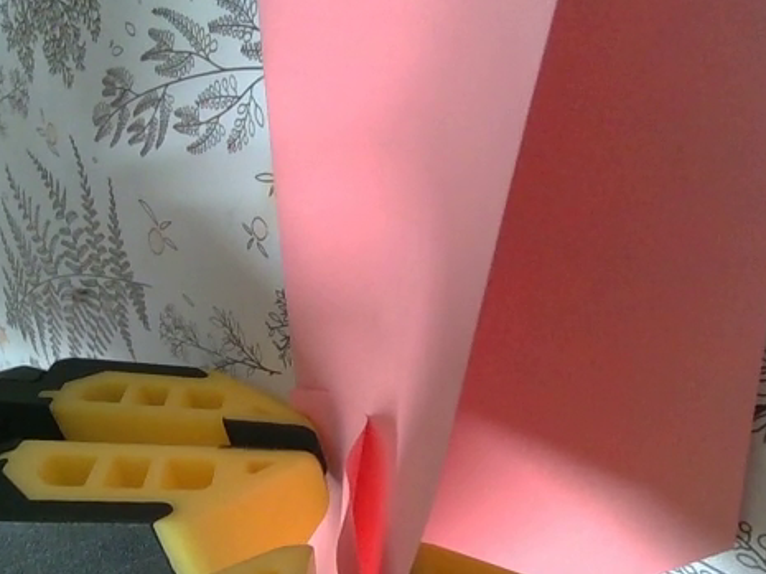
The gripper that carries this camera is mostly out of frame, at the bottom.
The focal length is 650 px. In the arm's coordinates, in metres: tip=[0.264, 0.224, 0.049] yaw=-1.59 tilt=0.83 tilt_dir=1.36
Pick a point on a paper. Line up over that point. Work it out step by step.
Paper: at (442, 178)
Going straight down, the gripper lands at: (473, 495)
Gap right in the image ≈ -0.012 m
Gap up in the image ≈ 0.053 m
Image right, in the arm's axes = (cos(yaw), sin(yaw)) = (cos(-1.59), sin(-1.59)) = (-0.019, -1.000)
Image up, in the arm's axes = (-sin(yaw), cos(yaw)) = (1.000, -0.019)
Move = gap right × image right + gap up × image up = -0.012 × (-0.019, -1.000) + 0.053 × (1.000, -0.019) = (0.053, 0.011) m
New position = tip + move = (0.264, 0.224) + (0.053, 0.011) = (0.317, 0.235) m
Distance to move = √(0.053² + 0.011²) = 0.054 m
Lined up to begin with (within 0.02 m)? 0.054 ≥ 0.02, so no
